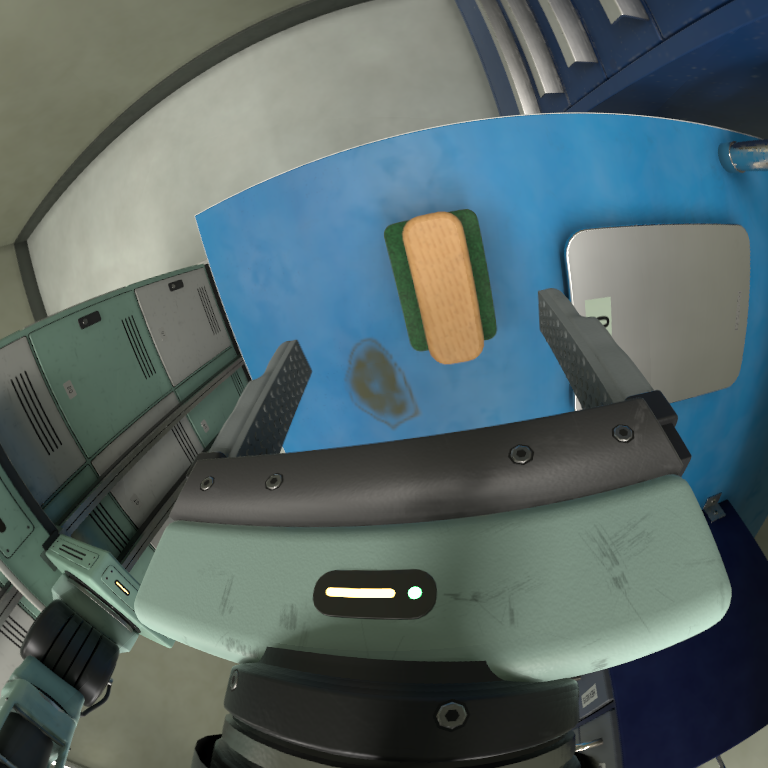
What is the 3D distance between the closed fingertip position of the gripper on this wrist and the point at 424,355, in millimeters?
134

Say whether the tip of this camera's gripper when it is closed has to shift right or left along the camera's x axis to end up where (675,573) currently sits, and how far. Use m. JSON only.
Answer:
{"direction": "right", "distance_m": 0.026}

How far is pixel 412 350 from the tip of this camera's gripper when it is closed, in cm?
13.3

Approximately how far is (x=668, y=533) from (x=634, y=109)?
1.783ft

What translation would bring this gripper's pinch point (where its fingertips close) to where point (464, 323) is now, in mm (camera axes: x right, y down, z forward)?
(34, -13, 50)

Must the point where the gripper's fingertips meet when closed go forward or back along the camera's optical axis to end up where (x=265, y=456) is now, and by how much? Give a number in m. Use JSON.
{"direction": "back", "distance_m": 0.074}

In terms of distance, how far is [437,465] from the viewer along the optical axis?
6.1cm

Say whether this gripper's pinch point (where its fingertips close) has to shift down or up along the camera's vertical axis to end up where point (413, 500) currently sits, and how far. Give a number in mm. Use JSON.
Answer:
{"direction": "down", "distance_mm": 43}

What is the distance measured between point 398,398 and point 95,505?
57.9 centimetres

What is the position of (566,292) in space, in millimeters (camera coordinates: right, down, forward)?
(148, -74, 241)

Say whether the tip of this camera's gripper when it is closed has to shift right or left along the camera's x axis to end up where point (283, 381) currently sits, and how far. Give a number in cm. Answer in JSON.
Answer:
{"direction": "left", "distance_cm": 5.7}

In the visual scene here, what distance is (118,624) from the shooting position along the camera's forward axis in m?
0.29

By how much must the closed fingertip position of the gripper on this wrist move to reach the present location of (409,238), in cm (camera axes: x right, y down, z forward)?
(0.0, -6.0, 3.2)

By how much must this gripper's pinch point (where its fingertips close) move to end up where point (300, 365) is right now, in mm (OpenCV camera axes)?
(-54, 15, 5)

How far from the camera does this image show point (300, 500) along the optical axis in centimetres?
6.3

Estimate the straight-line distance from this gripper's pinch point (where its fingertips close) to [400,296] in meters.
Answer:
0.09

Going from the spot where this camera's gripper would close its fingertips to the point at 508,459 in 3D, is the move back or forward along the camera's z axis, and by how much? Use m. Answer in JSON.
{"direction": "back", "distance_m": 0.093}

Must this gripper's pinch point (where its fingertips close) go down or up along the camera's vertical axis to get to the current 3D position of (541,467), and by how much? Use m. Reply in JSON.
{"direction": "down", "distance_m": 0.038}

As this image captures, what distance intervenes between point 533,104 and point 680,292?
490 mm

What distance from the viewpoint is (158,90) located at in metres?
0.71
